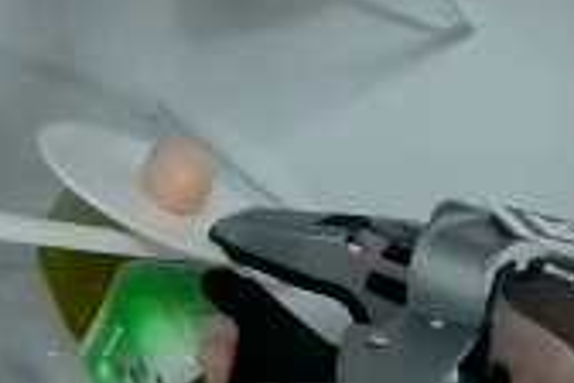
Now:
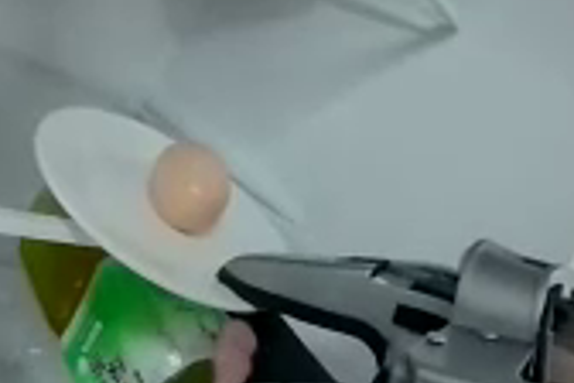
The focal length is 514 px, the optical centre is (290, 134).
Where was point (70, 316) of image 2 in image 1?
[89, 321]
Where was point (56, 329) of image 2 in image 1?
[76, 334]
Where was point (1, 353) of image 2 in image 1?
[20, 358]
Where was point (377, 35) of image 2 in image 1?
[393, 37]
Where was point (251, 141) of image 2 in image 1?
[268, 144]
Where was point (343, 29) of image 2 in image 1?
[359, 30]
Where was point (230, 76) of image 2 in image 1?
[246, 79]
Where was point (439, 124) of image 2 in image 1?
[457, 126]
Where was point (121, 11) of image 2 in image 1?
[136, 15]
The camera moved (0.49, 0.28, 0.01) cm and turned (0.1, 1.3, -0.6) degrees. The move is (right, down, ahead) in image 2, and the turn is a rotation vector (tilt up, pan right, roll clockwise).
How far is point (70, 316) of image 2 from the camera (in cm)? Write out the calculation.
Match in image 1: (89, 321)
Lens distortion: too large to triangulate
Estimated depth: about 35.4 cm
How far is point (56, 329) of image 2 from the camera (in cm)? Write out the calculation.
Match in image 1: (76, 334)
Lens distortion: too large to triangulate
Estimated depth: about 35.9 cm
